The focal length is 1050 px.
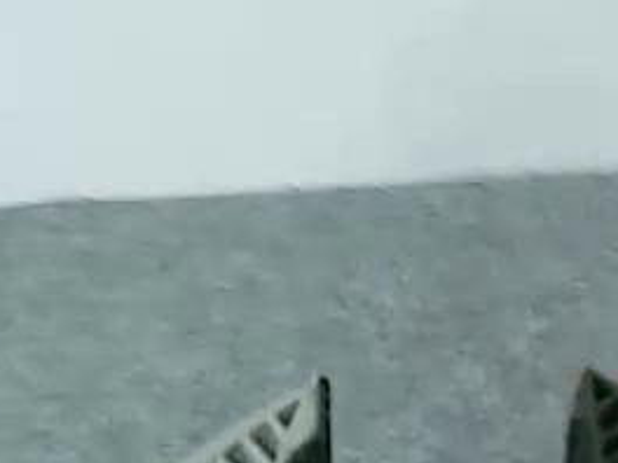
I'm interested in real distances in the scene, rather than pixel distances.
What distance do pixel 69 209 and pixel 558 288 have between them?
240mm

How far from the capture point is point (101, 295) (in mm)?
485

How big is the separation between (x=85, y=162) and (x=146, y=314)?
0.098 m

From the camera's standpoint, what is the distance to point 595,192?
525 millimetres

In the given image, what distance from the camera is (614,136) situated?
533mm

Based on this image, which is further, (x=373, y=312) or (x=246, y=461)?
(x=373, y=312)

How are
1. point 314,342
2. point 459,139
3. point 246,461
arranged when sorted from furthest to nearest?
1. point 459,139
2. point 314,342
3. point 246,461

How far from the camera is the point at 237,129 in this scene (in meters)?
0.523

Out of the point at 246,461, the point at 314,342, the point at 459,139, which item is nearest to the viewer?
the point at 246,461

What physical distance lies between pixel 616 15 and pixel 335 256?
176 millimetres

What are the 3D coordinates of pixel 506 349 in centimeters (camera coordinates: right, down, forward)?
(8.4, 5.1, 44.4)

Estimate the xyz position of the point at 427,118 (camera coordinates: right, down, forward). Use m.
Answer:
(0.059, -0.057, 0.523)

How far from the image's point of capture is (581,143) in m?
0.535

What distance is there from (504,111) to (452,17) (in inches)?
2.37

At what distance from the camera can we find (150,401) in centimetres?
43.6

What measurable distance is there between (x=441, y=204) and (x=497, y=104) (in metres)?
0.058

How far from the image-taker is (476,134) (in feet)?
1.737

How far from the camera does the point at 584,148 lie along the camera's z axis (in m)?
0.536

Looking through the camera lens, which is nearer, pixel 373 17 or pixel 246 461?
pixel 246 461

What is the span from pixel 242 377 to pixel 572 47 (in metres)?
0.222

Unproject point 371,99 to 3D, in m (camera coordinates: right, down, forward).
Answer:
(0.030, -0.065, 0.515)

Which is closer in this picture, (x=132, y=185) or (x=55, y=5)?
(x=55, y=5)

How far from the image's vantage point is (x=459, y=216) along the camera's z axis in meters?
0.516
